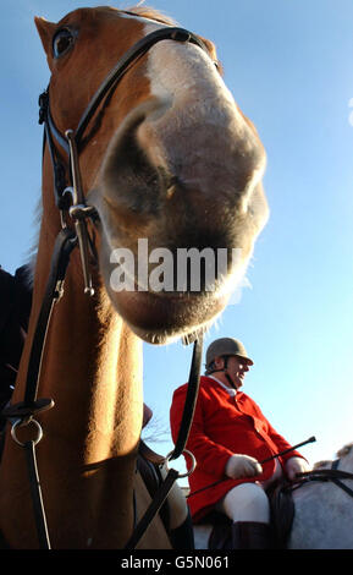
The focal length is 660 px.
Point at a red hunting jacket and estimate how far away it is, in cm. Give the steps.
Pixel: (224, 441)
Opposite edges: (205, 514), (224, 388)
Span in the image = √((224 − 205)² + (514 − 388)²) = 127 px
True span ≈ 50.9 cm
Distance from the camera = focal length × true span ÷ span in the image = 660 × 50.9 ÷ 127 = 264.5 cm
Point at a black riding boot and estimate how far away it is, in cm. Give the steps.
Pixel: (251, 535)
Opposite edges: (232, 534), (271, 537)
Span in the image = √((271 − 232)² + (537 − 534)²) = 39 px
True span ≈ 13.7 cm
Distance from the camera = focal length × true span ÷ span in the image = 660 × 13.7 ÷ 39 = 231.8 cm
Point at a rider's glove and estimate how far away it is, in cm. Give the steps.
Pixel: (242, 466)
Opposite edges: (226, 466), (262, 467)
Span in the image = √((262 − 226)² + (467 − 466)²) = 36 px
True span ≈ 12.5 cm
Distance from the camera = focal length × true span ÷ span in the image = 660 × 12.5 ÷ 36 = 229.2 cm
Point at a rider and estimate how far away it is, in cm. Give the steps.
Pixel: (233, 448)
Opposite edges: (214, 343), (248, 548)
Span in the image = √((248 − 214)² + (548 − 343)²) = 208 px
True span ≈ 82.1 cm
Distance from the camera = focal length × true span ÷ span in the image = 660 × 82.1 ÷ 208 = 260.5 cm
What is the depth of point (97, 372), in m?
1.42
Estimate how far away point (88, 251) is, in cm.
132.7
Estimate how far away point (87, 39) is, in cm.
145.8
